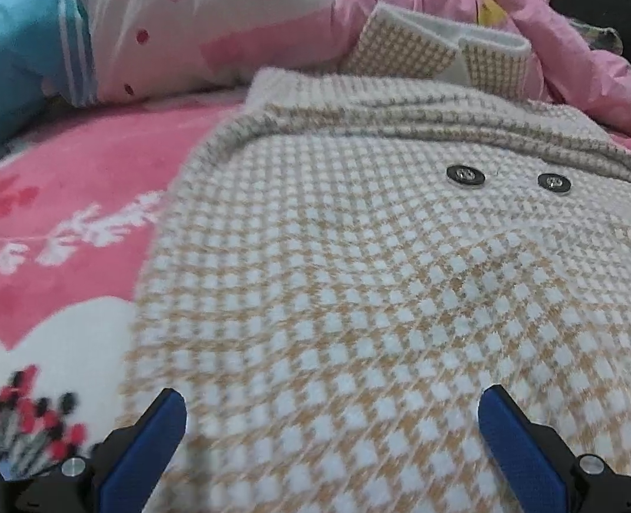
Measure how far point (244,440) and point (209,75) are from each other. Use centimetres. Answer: Approx. 49.5 cm
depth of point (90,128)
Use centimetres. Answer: Approx. 43.5 cm
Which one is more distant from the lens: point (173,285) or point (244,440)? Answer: Point (173,285)
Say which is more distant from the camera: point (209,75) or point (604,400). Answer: Point (209,75)
